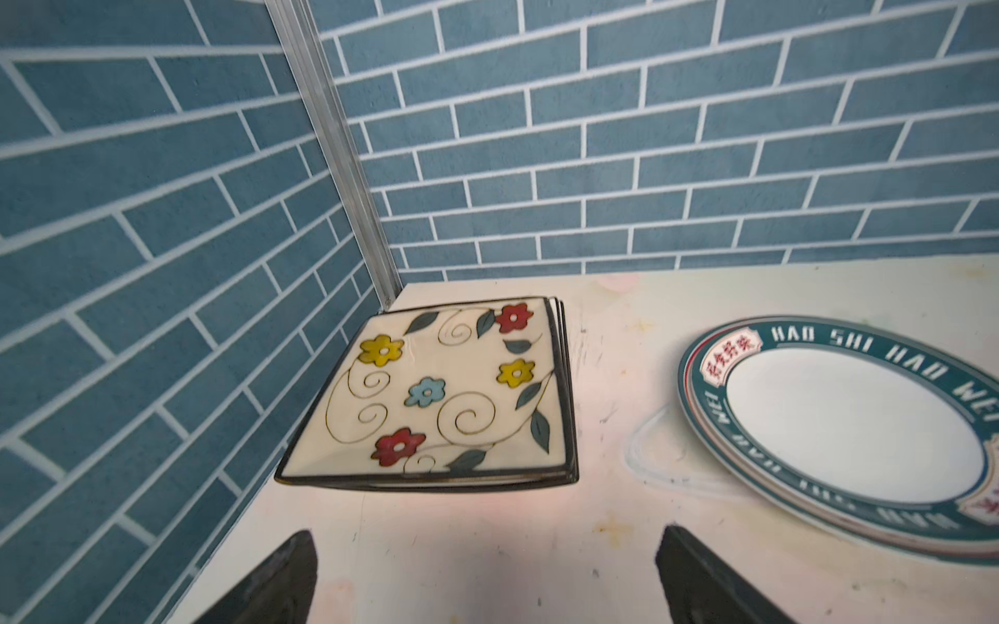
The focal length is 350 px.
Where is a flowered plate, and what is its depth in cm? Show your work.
Location: (442, 408)
Endpoints: (312, 407), (570, 389)
Size in pixels = √((570 - 312)² + (407 - 389)²) = 259 px
Real size ≈ 22.5 cm
Distance = focal length · real size / size in pixels = 350 · 22.5 / 259 = 30.4 cm
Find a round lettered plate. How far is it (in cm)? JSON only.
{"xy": [848, 419], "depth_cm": 26.2}
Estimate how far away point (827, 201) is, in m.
0.401
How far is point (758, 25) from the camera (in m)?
0.332
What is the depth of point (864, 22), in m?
0.318
